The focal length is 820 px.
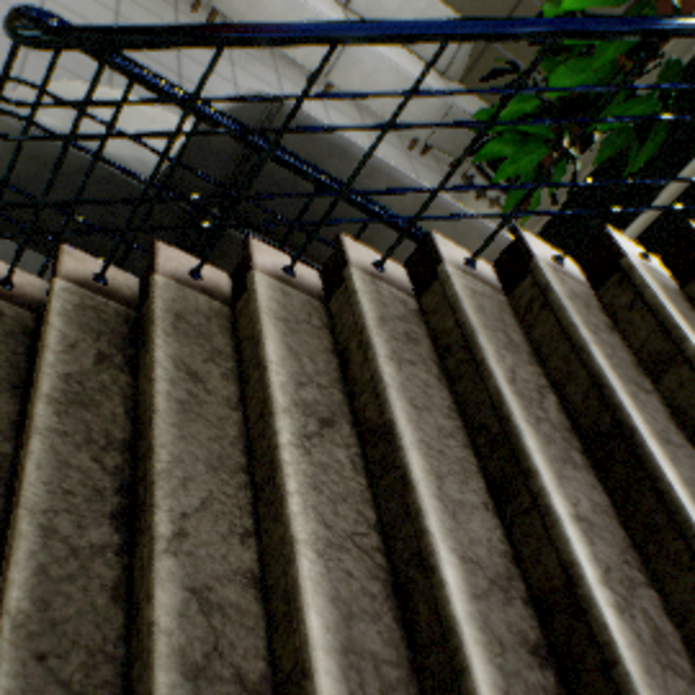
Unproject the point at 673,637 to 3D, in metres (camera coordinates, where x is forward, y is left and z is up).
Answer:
(1.99, -0.79, -0.72)

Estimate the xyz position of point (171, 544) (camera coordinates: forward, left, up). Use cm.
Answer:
(195, 44, -49)

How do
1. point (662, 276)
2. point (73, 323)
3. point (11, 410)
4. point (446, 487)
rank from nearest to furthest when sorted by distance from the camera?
point (446, 487)
point (11, 410)
point (73, 323)
point (662, 276)

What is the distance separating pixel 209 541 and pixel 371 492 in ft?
1.70

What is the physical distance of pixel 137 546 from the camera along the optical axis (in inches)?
81.4

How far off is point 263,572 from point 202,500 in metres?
0.26

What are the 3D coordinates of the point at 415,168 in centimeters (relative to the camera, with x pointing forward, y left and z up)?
(837, -61, 161)

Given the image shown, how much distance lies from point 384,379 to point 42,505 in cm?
105

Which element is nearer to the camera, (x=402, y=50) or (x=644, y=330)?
(x=644, y=330)

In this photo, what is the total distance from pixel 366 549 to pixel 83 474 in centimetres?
80

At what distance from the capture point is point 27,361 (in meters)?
2.68

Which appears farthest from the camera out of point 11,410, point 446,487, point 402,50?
point 402,50

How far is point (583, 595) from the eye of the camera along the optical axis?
75.4 inches

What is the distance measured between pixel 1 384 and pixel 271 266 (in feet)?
3.42

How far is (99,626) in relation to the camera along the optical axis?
1.84 m

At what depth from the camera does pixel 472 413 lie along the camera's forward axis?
2599 mm

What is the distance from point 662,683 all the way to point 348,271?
5.58ft

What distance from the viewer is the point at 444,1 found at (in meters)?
8.84

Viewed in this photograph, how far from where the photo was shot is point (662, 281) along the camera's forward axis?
323 cm

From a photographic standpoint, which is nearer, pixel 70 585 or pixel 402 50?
pixel 70 585

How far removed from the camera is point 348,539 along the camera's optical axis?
210 cm

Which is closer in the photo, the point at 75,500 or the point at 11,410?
the point at 75,500

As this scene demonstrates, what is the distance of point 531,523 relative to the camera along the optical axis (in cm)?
219
